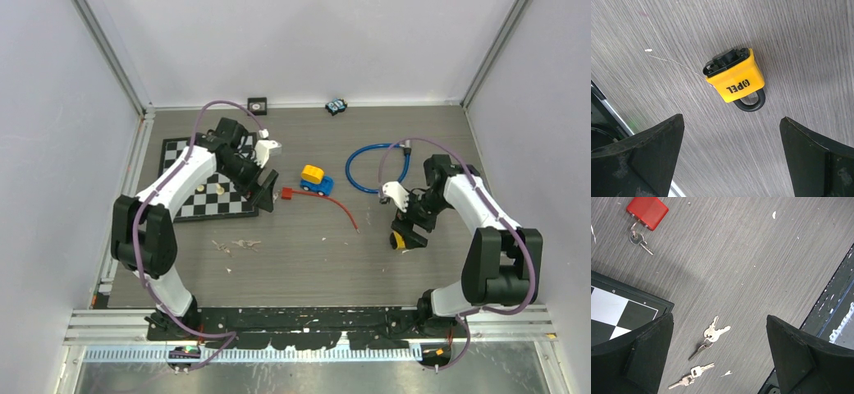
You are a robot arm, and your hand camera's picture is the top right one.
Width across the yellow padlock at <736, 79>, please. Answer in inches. 1.8 in
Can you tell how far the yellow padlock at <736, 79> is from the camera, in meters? 0.163 m
